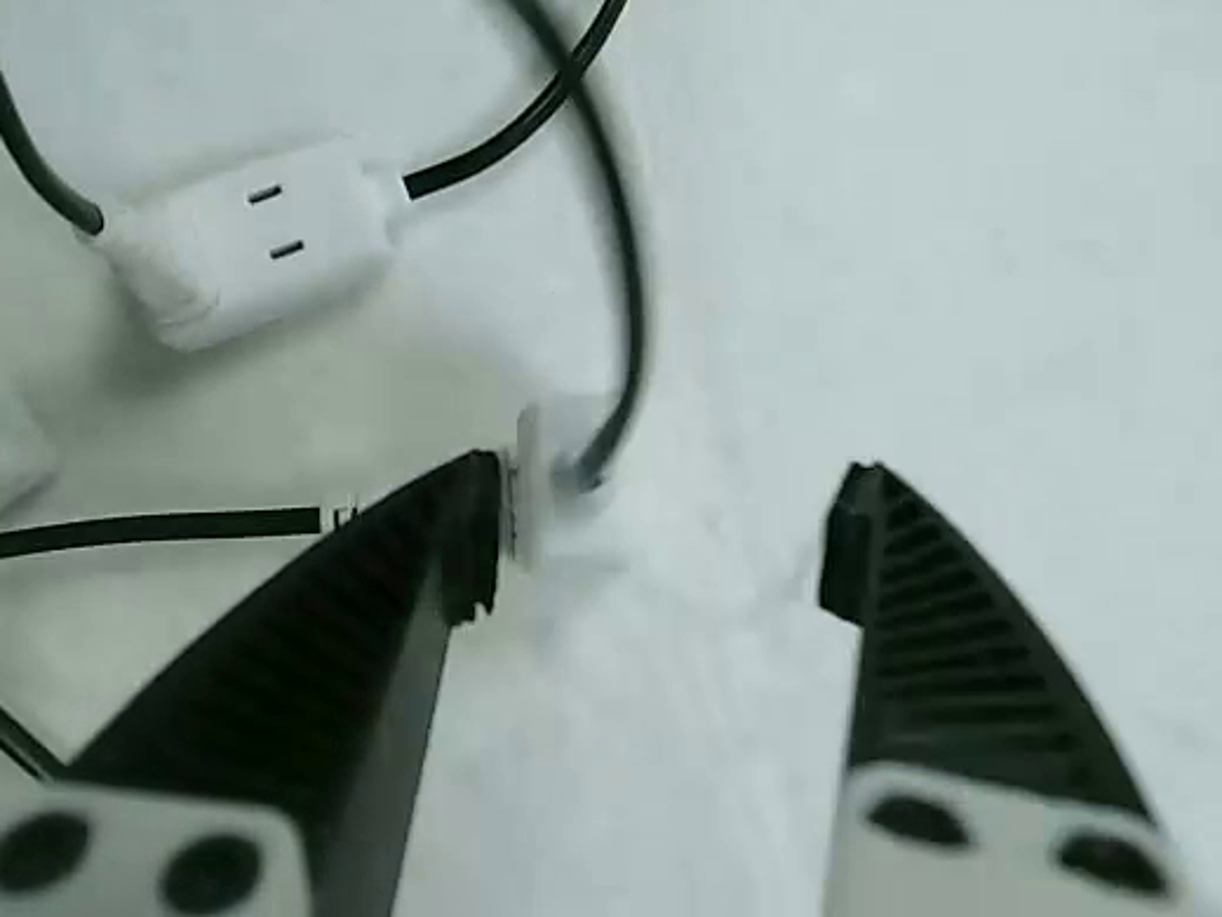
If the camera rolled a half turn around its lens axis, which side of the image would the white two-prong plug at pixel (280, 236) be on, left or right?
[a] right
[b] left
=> [a]
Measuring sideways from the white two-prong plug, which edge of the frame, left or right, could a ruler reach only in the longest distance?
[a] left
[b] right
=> [b]
